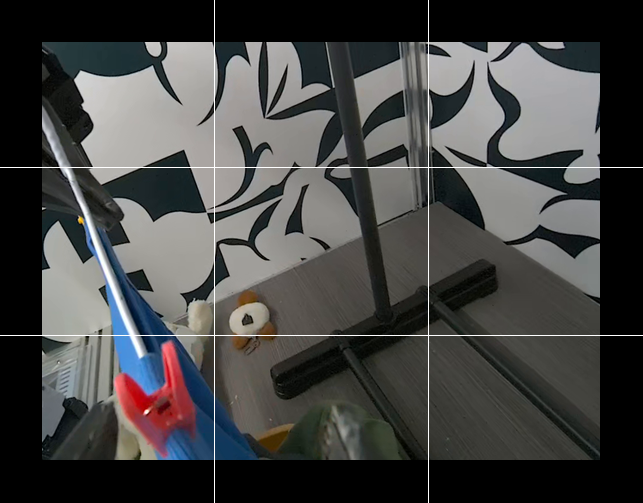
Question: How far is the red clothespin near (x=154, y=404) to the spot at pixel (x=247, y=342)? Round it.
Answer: 58 centimeters

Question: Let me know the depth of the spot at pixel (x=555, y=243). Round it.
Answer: 70 centimeters

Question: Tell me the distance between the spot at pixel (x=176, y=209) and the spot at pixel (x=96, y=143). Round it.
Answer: 19 centimeters

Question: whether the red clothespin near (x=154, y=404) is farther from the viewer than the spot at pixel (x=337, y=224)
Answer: no

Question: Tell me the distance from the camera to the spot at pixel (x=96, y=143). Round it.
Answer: 60 centimeters

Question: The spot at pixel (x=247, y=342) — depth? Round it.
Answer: 70 centimeters

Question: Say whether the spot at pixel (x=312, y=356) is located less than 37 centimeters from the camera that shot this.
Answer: no

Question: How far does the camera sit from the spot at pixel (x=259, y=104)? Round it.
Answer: 70 centimeters

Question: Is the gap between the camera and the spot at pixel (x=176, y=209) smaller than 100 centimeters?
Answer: yes

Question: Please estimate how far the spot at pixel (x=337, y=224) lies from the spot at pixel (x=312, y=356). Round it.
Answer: 36 centimeters

